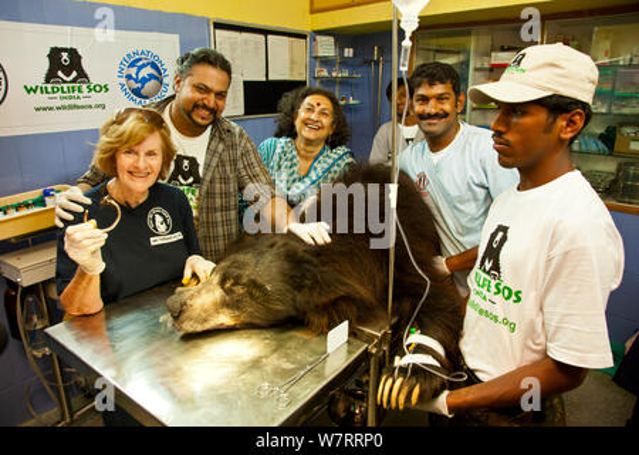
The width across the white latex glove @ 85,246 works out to 10 centimeters.
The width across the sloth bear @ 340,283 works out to 64 centimeters.
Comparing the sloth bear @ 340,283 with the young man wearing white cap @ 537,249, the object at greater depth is the sloth bear.
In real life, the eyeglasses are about 15 centimeters long.
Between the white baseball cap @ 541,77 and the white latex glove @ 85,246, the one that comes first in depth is the white baseball cap.
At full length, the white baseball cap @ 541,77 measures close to 27 centimeters.
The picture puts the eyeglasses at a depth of 158 centimeters.
